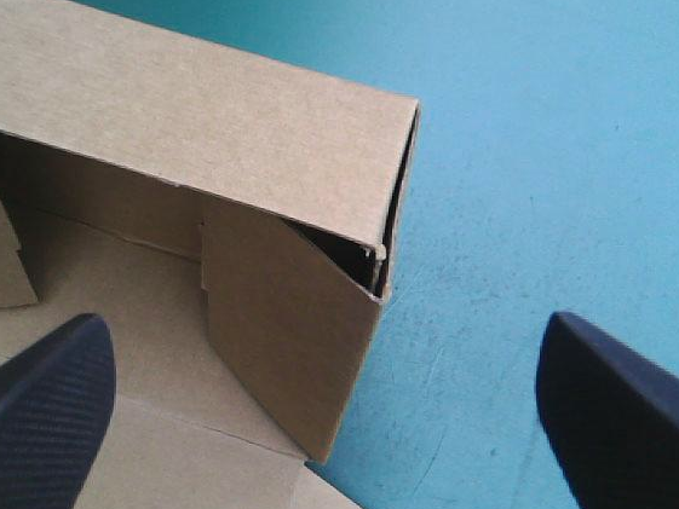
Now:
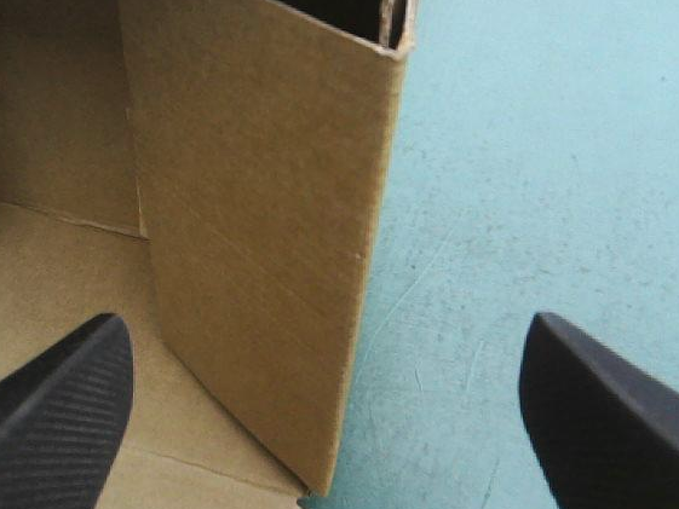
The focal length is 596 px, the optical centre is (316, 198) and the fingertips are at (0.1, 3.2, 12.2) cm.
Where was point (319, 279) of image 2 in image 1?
[328, 369]
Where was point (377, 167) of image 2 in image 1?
[365, 337]
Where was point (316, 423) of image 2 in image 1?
[318, 429]
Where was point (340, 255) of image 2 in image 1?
[342, 365]
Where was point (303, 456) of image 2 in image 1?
[310, 442]
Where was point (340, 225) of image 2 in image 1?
[344, 353]
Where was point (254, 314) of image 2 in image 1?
[284, 364]
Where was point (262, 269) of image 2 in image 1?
[291, 347]
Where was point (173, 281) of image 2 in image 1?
[225, 320]
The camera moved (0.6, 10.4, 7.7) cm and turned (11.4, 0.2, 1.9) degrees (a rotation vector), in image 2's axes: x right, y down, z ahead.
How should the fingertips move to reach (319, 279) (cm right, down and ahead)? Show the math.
Same point in image 1: (328, 369)
Lens distortion: small
With the camera's turn undone = (328, 369) rotated by (-11.4, -0.2, -1.9) degrees = (335, 506)
Parallax in y = 506 - 279 = 227 px
Pixels from centre = 506 - 198 = 308 px
Depth = (focal length * move down - pixels from centre * move ahead) / parallax = (596 * 10.4 - 308 * 7.7) / 227 = (6198.4 - 2371.6) / 227 = 3826.8 / 227 = 16.9 cm
Right of the camera = (x - centre x) * depth / focal length = (319 - 316) * 16.9 / 596 = 0.1 cm
Down from the camera = (y - centre y) * depth / focal length = (279 - 198) * 16.9 / 596 = 2.3 cm
Offset = (right, down, depth) - fingertips = (0.1, 2.3, 16.9) - (0.1, 3.2, 12.2) = (0.0, -0.9, 4.7) cm
Would closing now pinch that exact spot? no
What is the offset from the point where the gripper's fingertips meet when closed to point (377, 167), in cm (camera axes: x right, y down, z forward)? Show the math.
Same point in image 1: (365, 337)
Lens distortion: small
With the camera's turn undone = (365, 337) rotated by (-11.4, -0.2, -1.9) degrees = (373, 468)
Parallax in y = 468 - 167 = 301 px
Pixels from centre = 468 - 198 = 270 px
Depth = (focal length * move down - pixels from centre * move ahead) / parallax = (596 * 10.4 - 270 * 7.7) / 301 = (6198.4 - 2079) / 301 = 4119.4 / 301 = 13.7 cm
Right of the camera = (x - centre x) * depth / focal length = (377 - 316) * 13.7 / 596 = 1.4 cm
Down from the camera = (y - centre y) * depth / focal length = (167 - 198) * 13.7 / 596 = -0.7 cm
Offset = (right, down, depth) - fingertips = (1.4, -0.7, 13.7) - (0.1, 3.2, 12.2) = (1.3, -3.9, 1.5) cm
Would closing now pinch that exact spot? no
